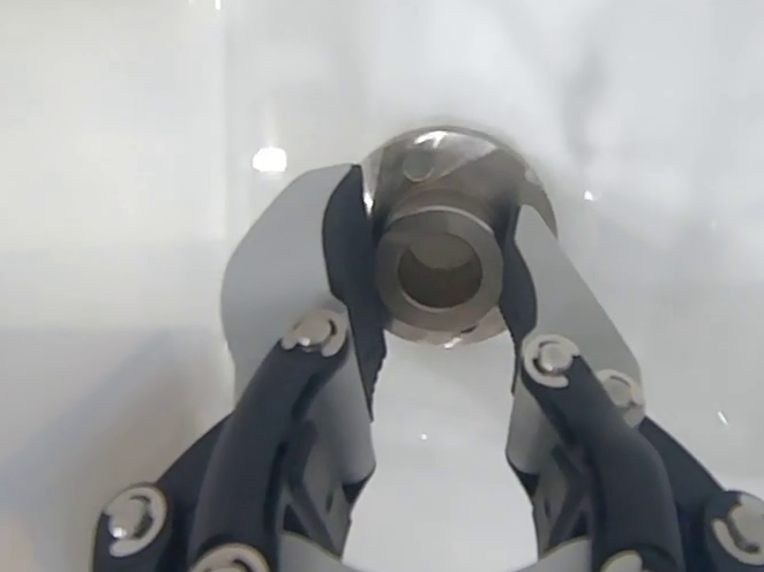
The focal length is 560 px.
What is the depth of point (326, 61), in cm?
12.5
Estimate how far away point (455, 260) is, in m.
0.12
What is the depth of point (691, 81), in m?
0.12
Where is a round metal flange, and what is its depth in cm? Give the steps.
Pixel: (442, 187)
Opposite edges: (451, 126), (476, 340)
Size in the image = √((476 − 451)² + (340 − 126)²) = 215 px
Physical size ≈ 5.1 cm
Depth = focal length × physical size / size in the image = 560 × 5.1 / 215 = 13.3 cm
